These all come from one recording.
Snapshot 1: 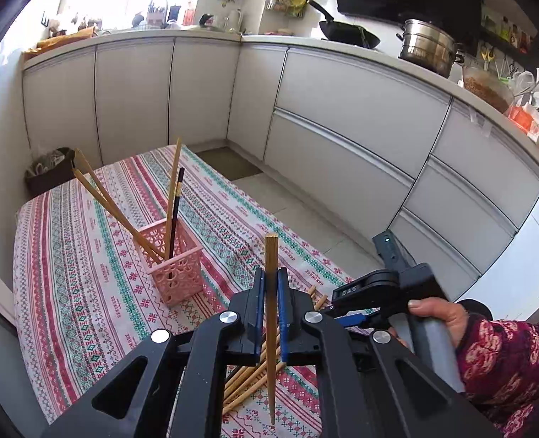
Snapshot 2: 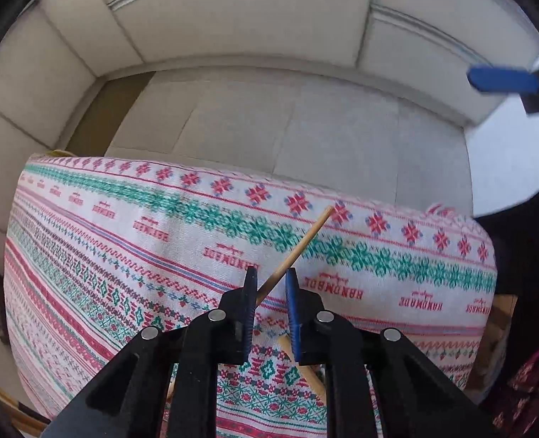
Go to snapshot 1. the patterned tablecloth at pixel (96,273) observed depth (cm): 27.7
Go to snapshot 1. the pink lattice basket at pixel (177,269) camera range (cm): 24.7
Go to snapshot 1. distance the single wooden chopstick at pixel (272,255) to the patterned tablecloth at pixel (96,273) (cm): 35.1
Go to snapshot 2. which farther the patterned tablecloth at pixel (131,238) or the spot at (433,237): patterned tablecloth at pixel (131,238)
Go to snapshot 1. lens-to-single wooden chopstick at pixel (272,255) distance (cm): 10.7
